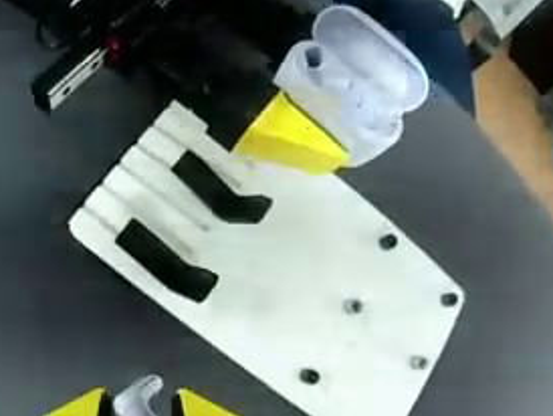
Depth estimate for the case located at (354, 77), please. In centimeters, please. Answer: 15.3 cm.
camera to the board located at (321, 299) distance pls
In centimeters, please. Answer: 30.8 cm.
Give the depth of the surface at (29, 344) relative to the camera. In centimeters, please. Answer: 23.6 cm.
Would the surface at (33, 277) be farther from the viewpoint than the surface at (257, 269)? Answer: No.
